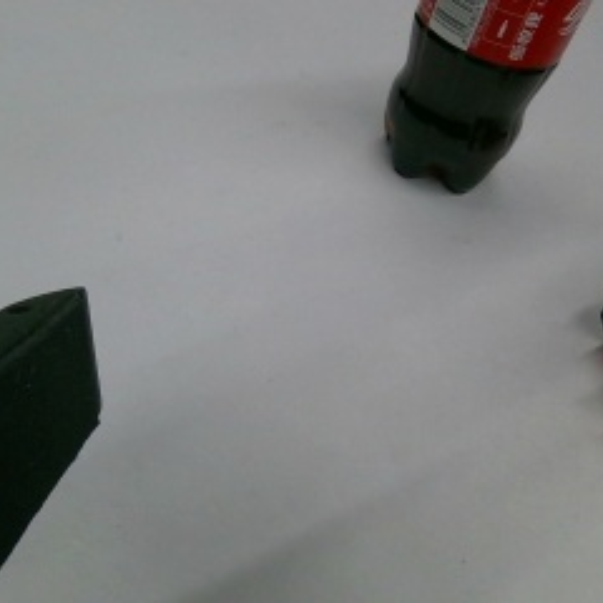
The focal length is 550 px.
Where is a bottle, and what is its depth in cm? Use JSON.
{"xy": [471, 86], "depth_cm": 20.9}
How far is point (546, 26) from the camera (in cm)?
19.0
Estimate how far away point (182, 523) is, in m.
0.140
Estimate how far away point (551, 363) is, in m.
0.201
